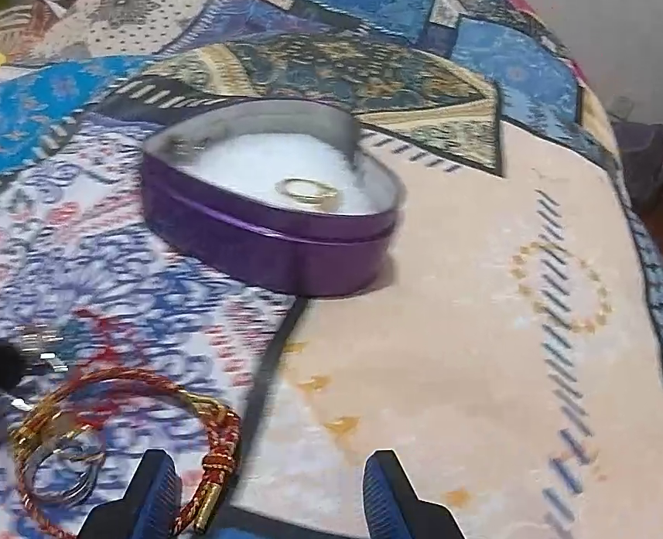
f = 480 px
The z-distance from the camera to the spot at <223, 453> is 12 centimetres.
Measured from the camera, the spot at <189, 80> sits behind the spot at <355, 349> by 13 centimetres.
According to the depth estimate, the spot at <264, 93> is 28 centimetres from the camera.
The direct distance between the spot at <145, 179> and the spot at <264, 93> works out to 14 centimetres.
